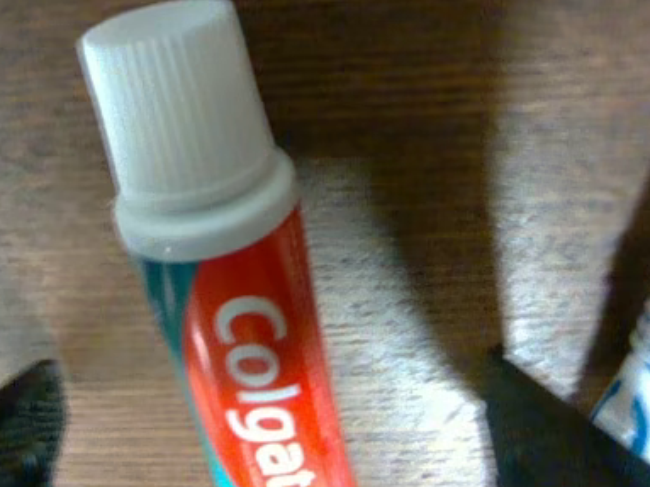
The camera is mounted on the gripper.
Question: Can you tell how far the blue toothbrush is from the camera, in centimetres? Just the number.
Answer: 8.5

Question: lateral delta fingertips to the blue toothbrush
(Unit: centimetres)
Answer: 6.1 to the right

